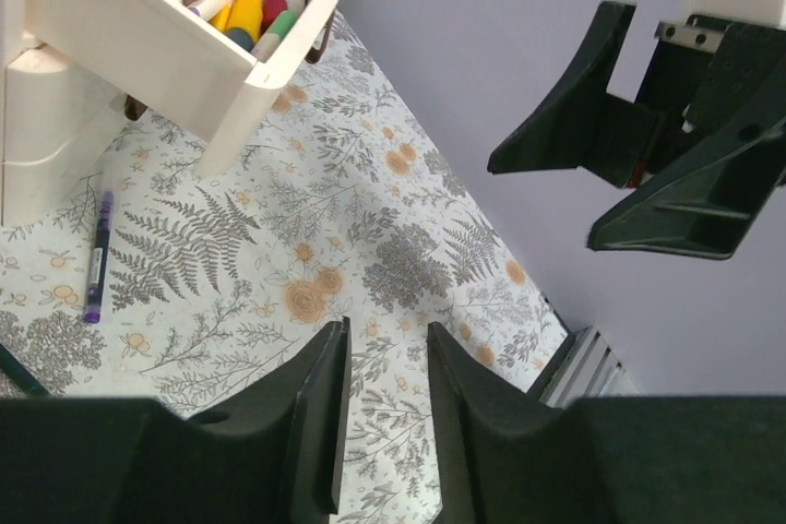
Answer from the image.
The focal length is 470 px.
**Is the claim 'the drawer at (141,43) is not on the right side of the photo' correct?**
Yes

**Imagine arms parked at each side of the frame. Which arm, left or right, would need to stretch less to reach the drawer at (141,43)?**
Left

